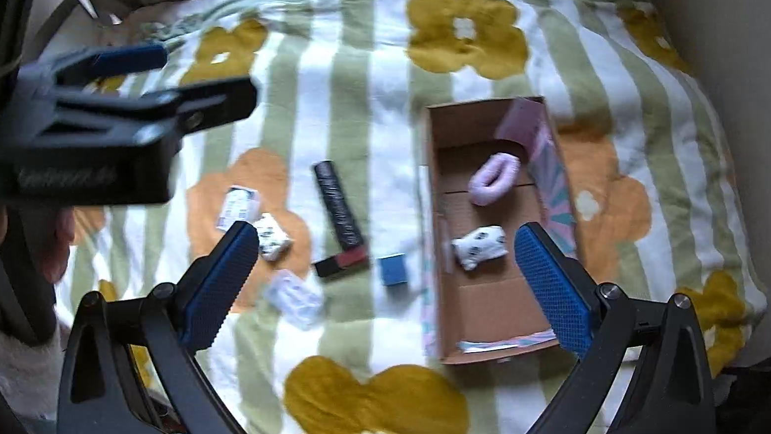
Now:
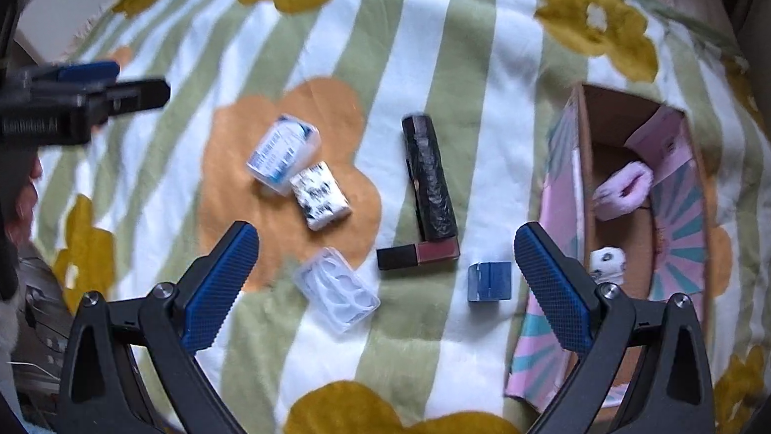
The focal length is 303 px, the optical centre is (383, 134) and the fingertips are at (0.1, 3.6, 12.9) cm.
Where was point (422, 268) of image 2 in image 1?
[348, 270]
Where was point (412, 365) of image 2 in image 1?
[354, 338]
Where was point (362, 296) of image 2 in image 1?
[312, 297]
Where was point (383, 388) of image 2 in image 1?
[339, 357]
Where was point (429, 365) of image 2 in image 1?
[366, 336]
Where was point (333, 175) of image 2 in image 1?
[275, 220]
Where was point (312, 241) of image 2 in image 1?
[272, 268]
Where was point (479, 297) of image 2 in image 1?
[386, 282]
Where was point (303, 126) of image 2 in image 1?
[247, 190]
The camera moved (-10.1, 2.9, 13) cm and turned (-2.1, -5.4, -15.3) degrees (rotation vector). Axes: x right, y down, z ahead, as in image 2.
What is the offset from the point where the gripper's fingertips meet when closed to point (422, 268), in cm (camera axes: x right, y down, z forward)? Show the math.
Match in image 1: (348, 270)
Lens distortion: too large to triangulate
Depth by eye ≈ 28.5 cm
Right of the camera ≈ 4.0 cm
Down from the camera ≈ 13.6 cm
From the fingertips = (right, down, depth) − fingertips = (4.0, 13.6, 28.5) − (0.1, 3.6, 12.9) = (3.9, 10.0, 15.6) cm
Is that point where the fingertips would close? no
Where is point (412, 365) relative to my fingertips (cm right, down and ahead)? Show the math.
Match in image 1: (354, 338)
Lens distortion: too large to triangulate
Depth by eye ≈ 22.2 cm
Right of the camera ≈ 2.7 cm
Down from the camera ≈ 21.5 cm
From the fingertips = (right, down, depth) − fingertips = (2.7, 21.5, 22.2) − (0.1, 3.6, 12.9) = (2.6, 17.9, 9.3) cm
Is that point where the fingertips would close? no
